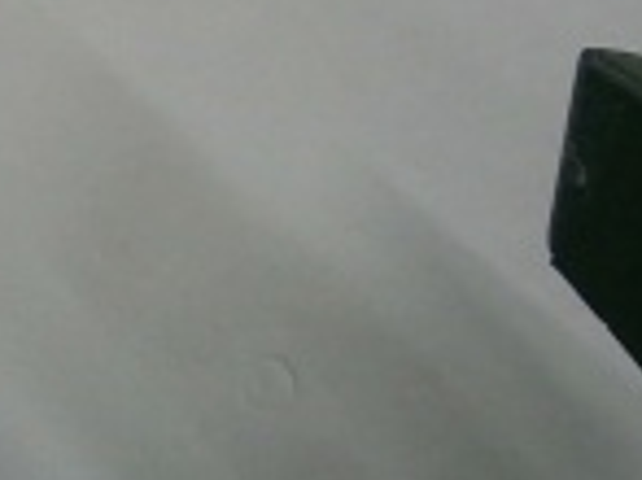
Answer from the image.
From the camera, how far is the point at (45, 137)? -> Somewhere near 139 mm.
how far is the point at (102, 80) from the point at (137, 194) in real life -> I get 21 mm.
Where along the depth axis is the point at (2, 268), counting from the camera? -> The camera is 132 mm from the point at (2, 268).
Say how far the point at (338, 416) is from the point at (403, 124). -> ~43 mm
